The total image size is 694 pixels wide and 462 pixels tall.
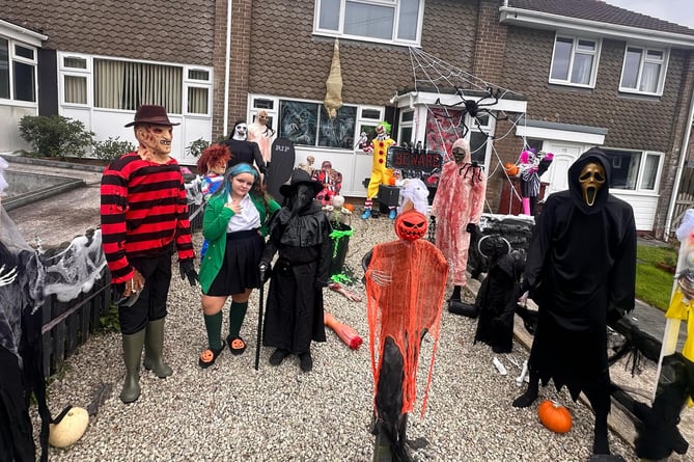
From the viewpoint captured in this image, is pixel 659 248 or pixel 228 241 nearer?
pixel 228 241

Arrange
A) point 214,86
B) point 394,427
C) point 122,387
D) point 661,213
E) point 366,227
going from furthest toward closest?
point 661,213 > point 214,86 > point 366,227 > point 122,387 > point 394,427

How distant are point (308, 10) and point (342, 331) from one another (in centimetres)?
917

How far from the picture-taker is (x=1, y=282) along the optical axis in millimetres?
2113

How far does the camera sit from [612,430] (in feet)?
10.8

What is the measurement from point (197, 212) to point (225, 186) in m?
4.04

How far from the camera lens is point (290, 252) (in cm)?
359

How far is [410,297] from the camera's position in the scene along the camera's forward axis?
8.06 ft

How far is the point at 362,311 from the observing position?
203 inches

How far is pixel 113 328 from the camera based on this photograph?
4012mm

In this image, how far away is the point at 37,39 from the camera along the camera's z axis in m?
9.94

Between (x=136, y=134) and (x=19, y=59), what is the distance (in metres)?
9.20

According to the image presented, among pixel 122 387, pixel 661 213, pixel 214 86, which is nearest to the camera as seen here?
pixel 122 387

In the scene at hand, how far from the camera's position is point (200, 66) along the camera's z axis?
1070 centimetres

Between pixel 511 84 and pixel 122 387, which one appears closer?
pixel 122 387

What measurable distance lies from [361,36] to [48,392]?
10478 millimetres

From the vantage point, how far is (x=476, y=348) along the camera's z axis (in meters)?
4.46

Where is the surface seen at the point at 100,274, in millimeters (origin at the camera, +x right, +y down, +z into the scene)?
(-2039, 360, 3676)

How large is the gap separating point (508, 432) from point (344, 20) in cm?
1057

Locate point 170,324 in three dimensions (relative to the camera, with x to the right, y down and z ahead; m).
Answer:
(-1.73, 0.92, 4.36)

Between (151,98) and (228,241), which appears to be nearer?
(228,241)

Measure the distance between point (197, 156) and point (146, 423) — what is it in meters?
8.82

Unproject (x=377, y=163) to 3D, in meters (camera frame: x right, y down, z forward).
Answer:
(0.68, -1.53, 10.12)
